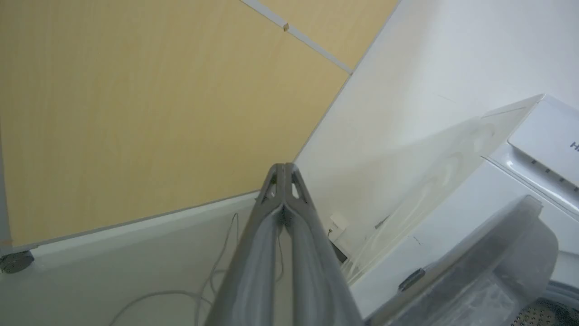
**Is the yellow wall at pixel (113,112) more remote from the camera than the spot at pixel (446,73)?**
no

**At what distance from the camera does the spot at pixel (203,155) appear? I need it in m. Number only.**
0.70

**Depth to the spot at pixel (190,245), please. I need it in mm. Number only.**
817

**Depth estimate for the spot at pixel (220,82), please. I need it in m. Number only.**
0.57

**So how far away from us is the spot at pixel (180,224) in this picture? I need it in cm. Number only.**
87

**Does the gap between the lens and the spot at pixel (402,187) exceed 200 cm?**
no

